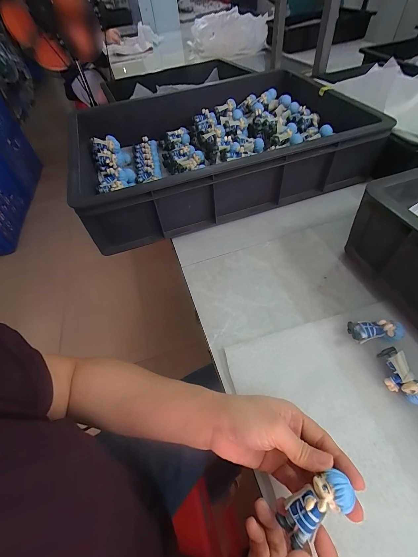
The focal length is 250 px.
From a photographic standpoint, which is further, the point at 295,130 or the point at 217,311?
the point at 295,130

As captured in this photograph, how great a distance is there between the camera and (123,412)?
10.17 inches

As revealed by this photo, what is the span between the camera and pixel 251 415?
216mm

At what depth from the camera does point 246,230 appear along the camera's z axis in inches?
18.92

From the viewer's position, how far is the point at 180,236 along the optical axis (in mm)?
480

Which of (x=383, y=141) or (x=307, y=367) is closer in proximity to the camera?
(x=307, y=367)

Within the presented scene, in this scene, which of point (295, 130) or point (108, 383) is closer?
point (108, 383)

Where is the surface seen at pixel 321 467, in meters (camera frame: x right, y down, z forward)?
(0.091, 0.153, 0.202)

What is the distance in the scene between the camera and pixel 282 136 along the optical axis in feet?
1.796

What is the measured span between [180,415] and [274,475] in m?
0.104

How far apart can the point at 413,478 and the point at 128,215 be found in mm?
477

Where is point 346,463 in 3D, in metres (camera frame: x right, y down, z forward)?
(0.114, 0.153, 0.206)

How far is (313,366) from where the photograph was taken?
1.047 ft

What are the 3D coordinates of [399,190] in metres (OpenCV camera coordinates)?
(0.266, -0.124, 0.348)

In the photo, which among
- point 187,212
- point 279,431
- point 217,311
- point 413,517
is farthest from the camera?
point 187,212

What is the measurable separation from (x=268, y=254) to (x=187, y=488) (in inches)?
17.40

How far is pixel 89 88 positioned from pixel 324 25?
55.78 inches

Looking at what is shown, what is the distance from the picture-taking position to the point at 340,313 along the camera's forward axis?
360 mm

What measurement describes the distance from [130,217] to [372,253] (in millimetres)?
381

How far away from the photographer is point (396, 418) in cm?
27.6

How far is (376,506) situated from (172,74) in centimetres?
128.2

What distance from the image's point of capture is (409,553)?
0.715 ft

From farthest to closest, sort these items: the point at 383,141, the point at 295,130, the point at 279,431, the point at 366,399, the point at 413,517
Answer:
the point at 295,130
the point at 383,141
the point at 366,399
the point at 413,517
the point at 279,431
